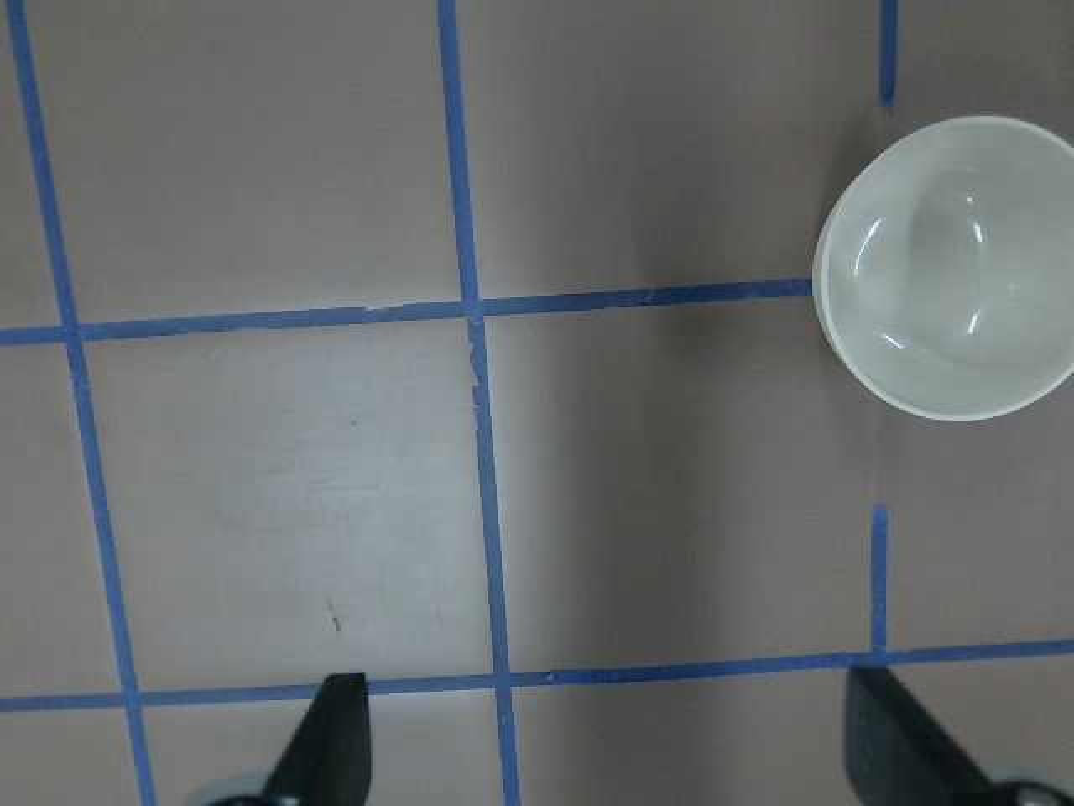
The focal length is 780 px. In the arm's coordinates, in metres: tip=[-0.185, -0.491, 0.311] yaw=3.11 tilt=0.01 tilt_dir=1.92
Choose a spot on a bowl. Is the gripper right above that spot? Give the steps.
Bowl: pixel (945, 256)
Where the gripper would land: (563, 437)
Error right in the picture ≈ 0.225 m
Error up in the picture ≈ 0.103 m
Picture right, in the arm's axes = (cos(yaw), sin(yaw)) = (cos(3.11), sin(3.11)) = (-1.000, 0.032)
Picture up, in the arm's axes = (-sin(yaw), cos(yaw)) = (-0.032, -1.000)
Move = error right × picture right + error up × picture up = 0.225 × (-1.000, 0.032) + 0.103 × (-0.032, -1.000) = (-0.228, -0.096) m
Target = tip + move = (-0.185, -0.491) + (-0.228, -0.096) = (-0.413, -0.587) m
Length of the move = √((-0.228)² + (-0.096)²) = 0.247 m
Lined up (within 0.02 m)? 0.247 ≥ 0.02, so no
